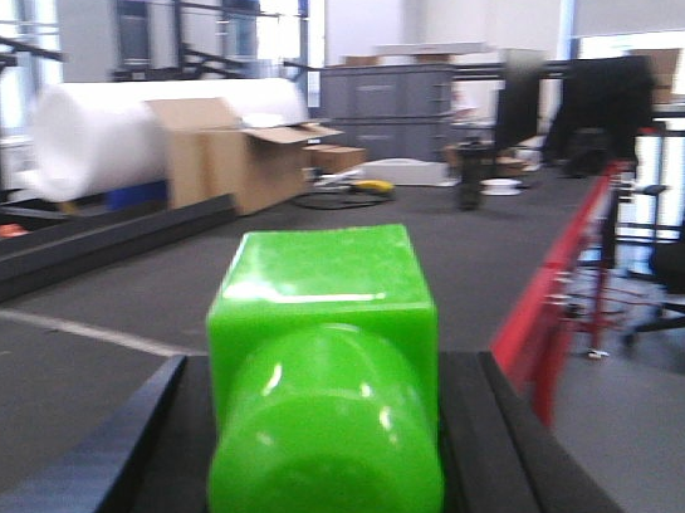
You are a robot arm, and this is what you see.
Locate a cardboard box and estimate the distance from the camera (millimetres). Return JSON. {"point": [229, 151], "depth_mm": 1700}
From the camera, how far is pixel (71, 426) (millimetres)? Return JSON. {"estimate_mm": 721}
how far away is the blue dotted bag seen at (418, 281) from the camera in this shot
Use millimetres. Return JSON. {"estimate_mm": null}
